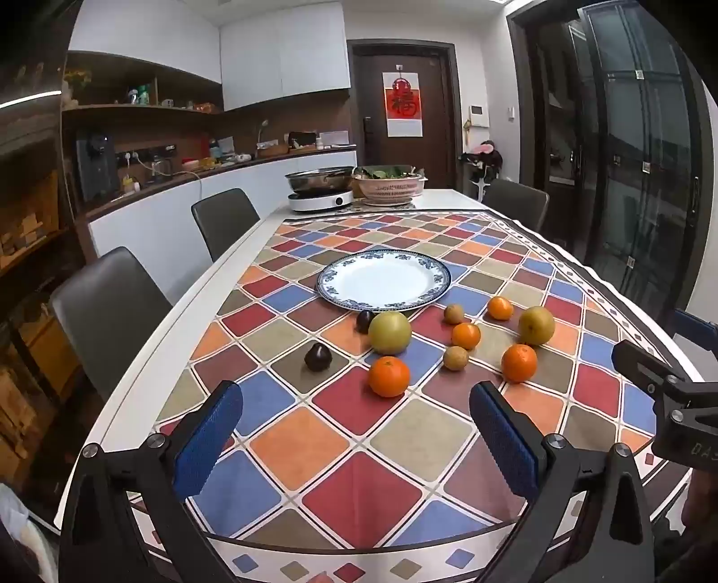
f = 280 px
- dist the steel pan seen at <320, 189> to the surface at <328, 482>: 922 millimetres.
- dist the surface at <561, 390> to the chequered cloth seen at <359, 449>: 218 millimetres.
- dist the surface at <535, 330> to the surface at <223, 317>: 438 millimetres.
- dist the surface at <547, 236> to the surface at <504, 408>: 2442 millimetres.
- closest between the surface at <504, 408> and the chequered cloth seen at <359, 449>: The surface at <504, 408>.
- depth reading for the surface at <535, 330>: 270 millimetres.
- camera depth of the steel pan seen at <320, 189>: 915 millimetres.
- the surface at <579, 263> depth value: 474 millimetres.
